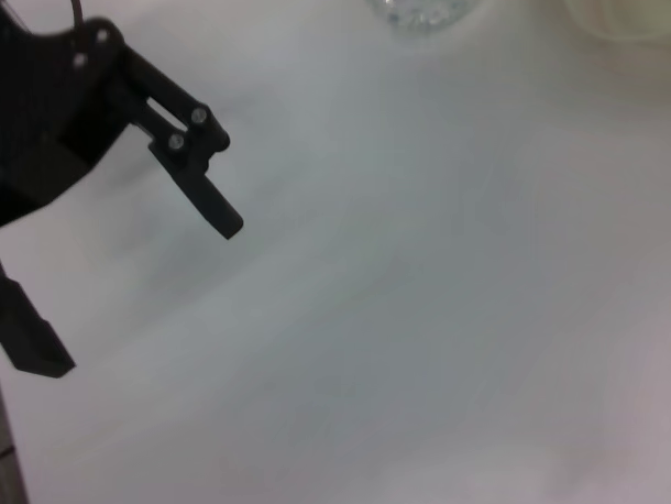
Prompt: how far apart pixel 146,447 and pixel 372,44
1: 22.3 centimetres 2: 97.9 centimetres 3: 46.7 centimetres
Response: 1

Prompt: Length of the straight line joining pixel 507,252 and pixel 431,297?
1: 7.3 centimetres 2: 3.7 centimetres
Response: 2

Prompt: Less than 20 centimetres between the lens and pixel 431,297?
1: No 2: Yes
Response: 1

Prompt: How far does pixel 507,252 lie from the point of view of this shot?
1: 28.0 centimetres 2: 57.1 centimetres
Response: 1

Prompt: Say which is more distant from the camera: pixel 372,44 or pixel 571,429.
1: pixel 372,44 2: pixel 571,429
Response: 1

